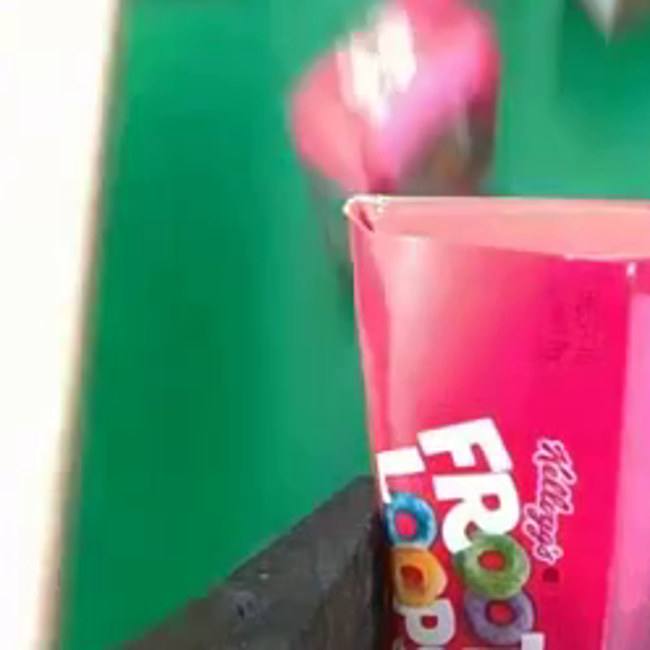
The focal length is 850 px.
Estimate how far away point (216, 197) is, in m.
0.428
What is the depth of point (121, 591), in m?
0.375
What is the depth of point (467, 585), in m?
0.090
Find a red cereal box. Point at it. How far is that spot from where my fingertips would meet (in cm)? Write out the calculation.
Where the fingertips would meet: at (524, 513), depth ~ 11.0 cm
Red cereal box: at (394, 98), depth ~ 29.8 cm
Ahead = object depth - fingertip depth = 29.8 - 11.0 = 18.8 cm
Right of the fingertips ~ -2.8 cm
Down from the fingertips ~ -11.3 cm
Total distance = sqrt(ahead**2 + right**2 + down**2) = sqrt(18.8**2 + (-2.8)**2 + (-11.3)**2) = 22.1 cm
